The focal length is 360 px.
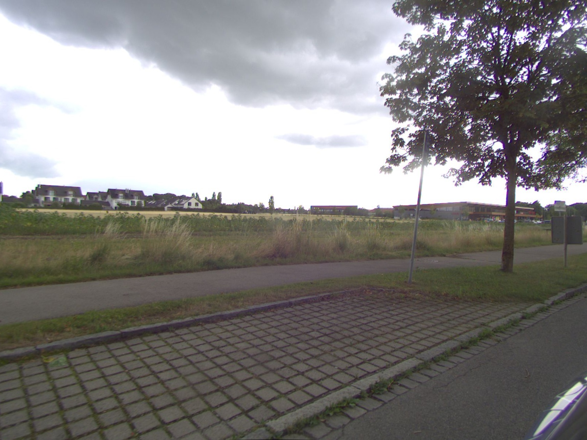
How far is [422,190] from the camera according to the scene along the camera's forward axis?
7472 mm

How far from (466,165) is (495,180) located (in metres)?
1.08

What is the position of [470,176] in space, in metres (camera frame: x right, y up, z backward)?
(5.05, 1.19, -10.71)

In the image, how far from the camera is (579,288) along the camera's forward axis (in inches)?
300

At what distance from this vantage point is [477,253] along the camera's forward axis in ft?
49.6

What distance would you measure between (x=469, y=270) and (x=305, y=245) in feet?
15.5

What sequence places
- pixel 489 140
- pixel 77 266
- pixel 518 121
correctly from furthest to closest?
pixel 489 140 → pixel 518 121 → pixel 77 266

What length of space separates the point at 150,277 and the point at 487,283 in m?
6.71

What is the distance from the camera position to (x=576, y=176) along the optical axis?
62.6 ft

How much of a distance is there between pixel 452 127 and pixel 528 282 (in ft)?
16.8

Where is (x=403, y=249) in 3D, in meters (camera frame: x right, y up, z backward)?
(4.15, -1.08, -14.00)

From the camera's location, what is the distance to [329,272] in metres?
8.10

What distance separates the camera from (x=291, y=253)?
34.5 ft

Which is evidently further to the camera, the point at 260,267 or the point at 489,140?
the point at 489,140

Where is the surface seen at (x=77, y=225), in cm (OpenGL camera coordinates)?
(-1290, -31, -2112)

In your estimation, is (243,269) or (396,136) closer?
(243,269)

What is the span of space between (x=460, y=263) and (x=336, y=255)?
3.50m

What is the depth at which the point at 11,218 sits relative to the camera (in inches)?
788

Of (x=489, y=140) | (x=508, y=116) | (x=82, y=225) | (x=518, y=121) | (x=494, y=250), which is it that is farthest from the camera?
(x=82, y=225)

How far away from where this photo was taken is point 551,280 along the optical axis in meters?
7.96

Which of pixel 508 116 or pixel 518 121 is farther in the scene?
pixel 518 121

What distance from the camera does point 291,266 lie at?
9.18 m

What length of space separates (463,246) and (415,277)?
33.5 feet
